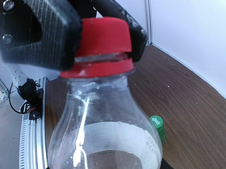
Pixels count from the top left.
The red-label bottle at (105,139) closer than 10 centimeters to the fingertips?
yes
